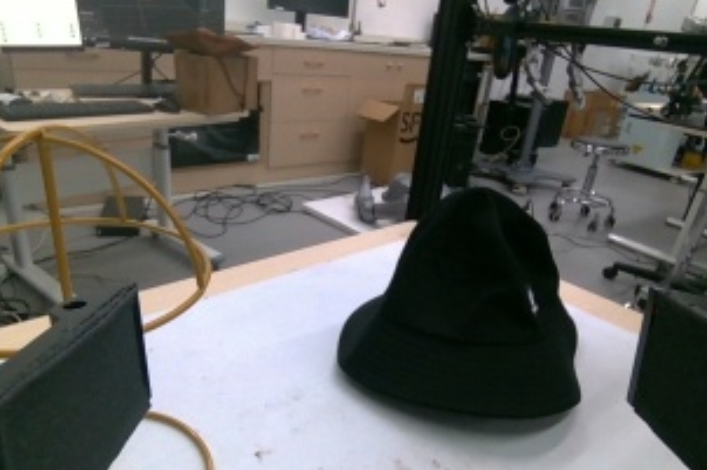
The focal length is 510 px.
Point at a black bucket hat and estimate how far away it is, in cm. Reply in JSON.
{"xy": [460, 342], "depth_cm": 47.5}
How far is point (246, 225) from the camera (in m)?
2.514
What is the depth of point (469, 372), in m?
0.460
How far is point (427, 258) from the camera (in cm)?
48.9
